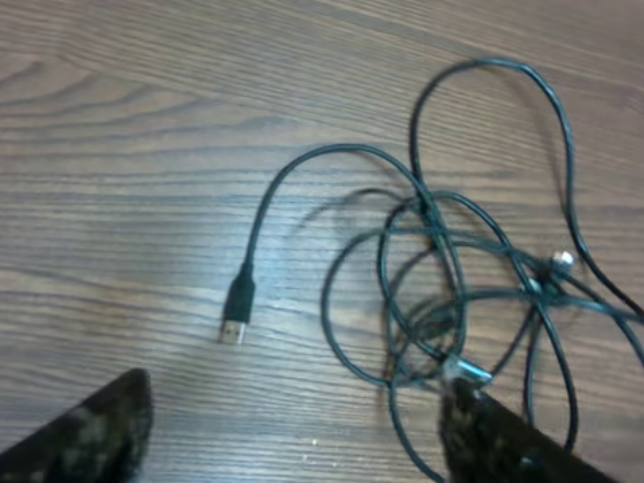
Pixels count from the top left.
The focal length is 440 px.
Counting only the direction the gripper points, the small silvery plug @ (x=233, y=324) is ahead of the jaw tips by 5.8 inches.
To be in line with the small silvery plug @ (x=233, y=324), the fingertips should slide 1.6 inches to the left.
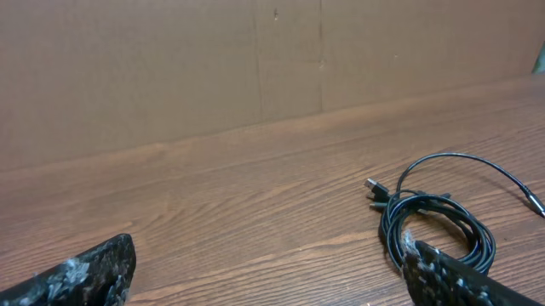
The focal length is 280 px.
Counting only the direction the gripper points, the coil @ (x=387, y=229) is ahead of the jaw tips by 6.6 inches.
To be in line with the coil @ (x=387, y=229), the fingertips should slide 5.0 inches to the right.
